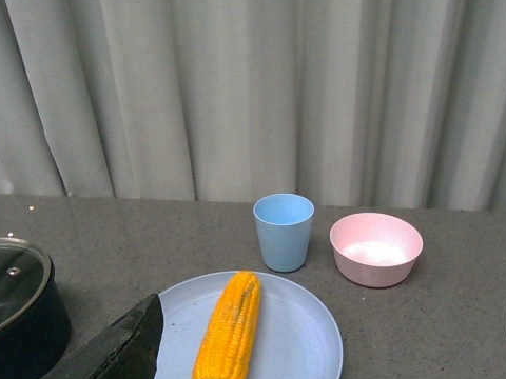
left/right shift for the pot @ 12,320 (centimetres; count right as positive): -25.3
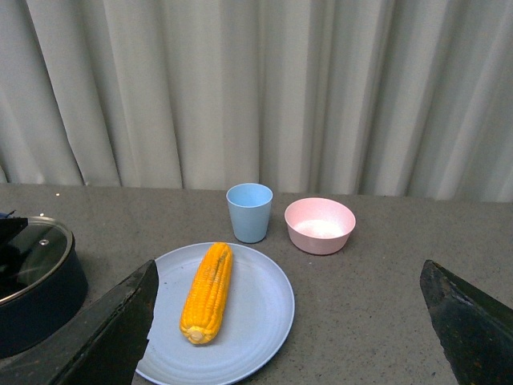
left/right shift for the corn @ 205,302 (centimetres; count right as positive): -7.0
